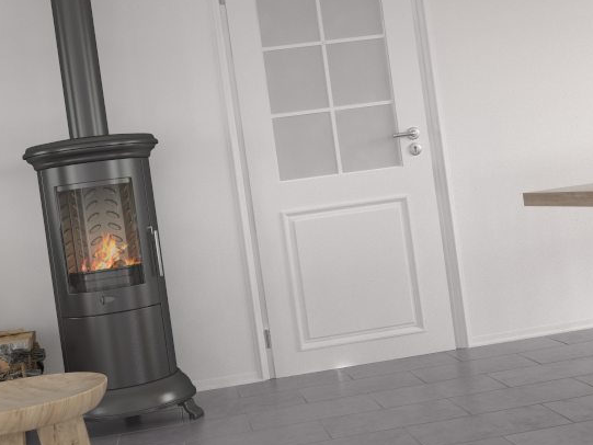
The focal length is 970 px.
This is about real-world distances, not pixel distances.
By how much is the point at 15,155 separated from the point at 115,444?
145 centimetres

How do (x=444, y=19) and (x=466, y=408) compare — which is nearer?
(x=466, y=408)

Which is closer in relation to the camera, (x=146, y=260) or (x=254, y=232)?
(x=146, y=260)

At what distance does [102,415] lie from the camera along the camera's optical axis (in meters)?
3.82

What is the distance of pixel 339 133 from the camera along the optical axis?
15.1 ft

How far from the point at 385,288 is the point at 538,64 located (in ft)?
4.34

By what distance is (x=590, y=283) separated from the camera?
4.76 m

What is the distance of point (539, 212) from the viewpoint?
4.72 m

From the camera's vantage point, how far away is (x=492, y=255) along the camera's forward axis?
15.4ft

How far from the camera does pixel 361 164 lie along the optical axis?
15.2 ft

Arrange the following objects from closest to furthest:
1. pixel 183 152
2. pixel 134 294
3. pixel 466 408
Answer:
1. pixel 466 408
2. pixel 134 294
3. pixel 183 152

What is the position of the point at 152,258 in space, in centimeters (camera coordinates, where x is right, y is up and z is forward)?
(-59, -15, 399)

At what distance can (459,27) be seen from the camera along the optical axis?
4.65m

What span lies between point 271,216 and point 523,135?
129 cm

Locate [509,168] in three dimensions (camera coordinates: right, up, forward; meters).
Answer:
(1.03, 0.26, 4.69)

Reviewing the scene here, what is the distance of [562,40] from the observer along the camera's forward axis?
15.5 feet

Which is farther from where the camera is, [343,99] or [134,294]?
[343,99]

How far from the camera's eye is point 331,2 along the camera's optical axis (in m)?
4.59

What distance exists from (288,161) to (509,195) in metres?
1.08

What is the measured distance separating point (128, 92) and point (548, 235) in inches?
83.4

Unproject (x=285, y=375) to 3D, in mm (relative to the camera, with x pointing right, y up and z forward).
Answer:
(-51, -716, 4573)

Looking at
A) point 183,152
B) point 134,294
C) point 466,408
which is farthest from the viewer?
point 183,152

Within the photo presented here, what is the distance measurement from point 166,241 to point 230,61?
35.0 inches
